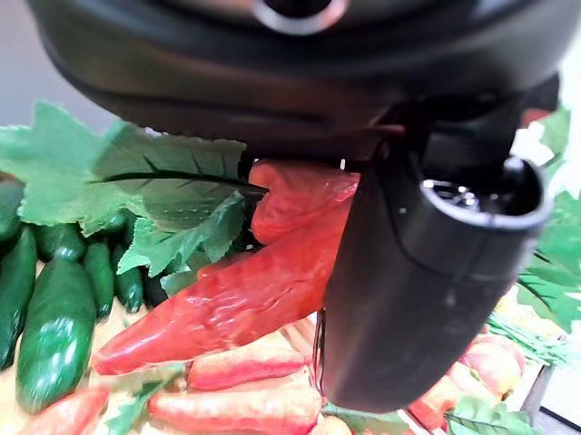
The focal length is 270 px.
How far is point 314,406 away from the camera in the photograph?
0.232 meters

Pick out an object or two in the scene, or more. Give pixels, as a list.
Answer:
- red carrot (226, 303)

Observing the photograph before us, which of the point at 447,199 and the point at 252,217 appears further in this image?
the point at 252,217

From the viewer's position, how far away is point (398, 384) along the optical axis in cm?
7.2

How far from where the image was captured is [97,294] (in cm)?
29.7

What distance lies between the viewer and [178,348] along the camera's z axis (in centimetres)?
9.3

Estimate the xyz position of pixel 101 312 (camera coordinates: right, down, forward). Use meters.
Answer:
(-0.212, 0.088, 0.287)

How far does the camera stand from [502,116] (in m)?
0.051

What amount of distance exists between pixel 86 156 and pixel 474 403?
0.337 meters

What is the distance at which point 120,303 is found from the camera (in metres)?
0.317

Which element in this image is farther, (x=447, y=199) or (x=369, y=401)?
(x=369, y=401)

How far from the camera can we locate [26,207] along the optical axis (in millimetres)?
83

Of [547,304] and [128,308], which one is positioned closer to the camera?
[547,304]

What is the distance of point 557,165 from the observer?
0.438ft

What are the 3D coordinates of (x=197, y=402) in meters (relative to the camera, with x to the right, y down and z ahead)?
(-0.083, 0.136, 0.214)

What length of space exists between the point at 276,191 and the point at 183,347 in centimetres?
6.1

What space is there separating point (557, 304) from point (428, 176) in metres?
0.148

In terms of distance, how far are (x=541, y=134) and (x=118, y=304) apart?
0.396 meters
